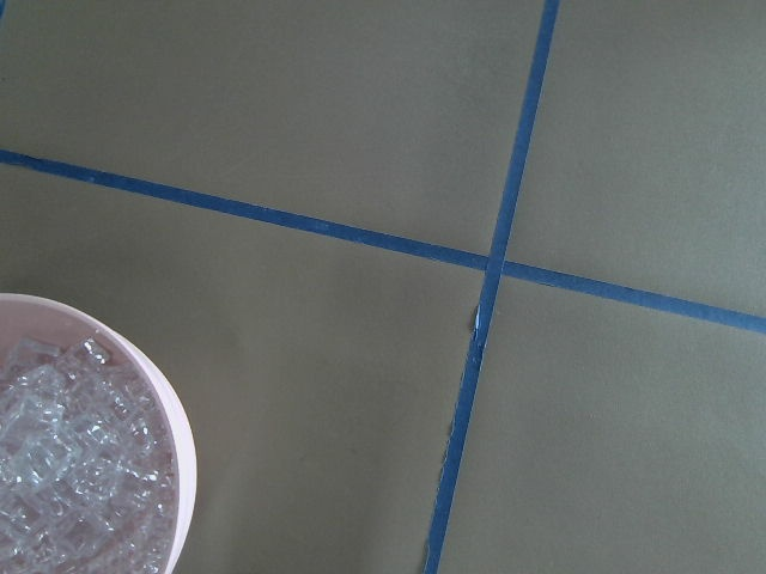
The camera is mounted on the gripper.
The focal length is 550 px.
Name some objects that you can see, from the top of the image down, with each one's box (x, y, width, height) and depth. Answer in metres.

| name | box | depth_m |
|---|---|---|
| pink bowl | [0, 293, 196, 281] | 0.310 |
| clear plastic piece | [0, 338, 177, 236] | 0.312 |

